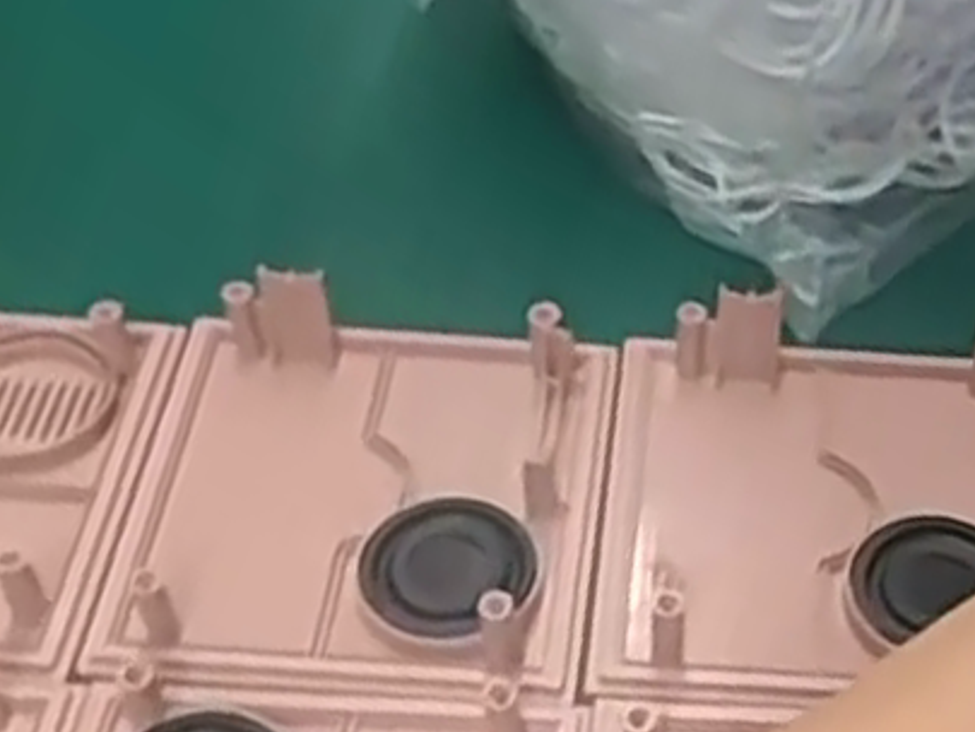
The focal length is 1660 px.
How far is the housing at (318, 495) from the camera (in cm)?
38.2
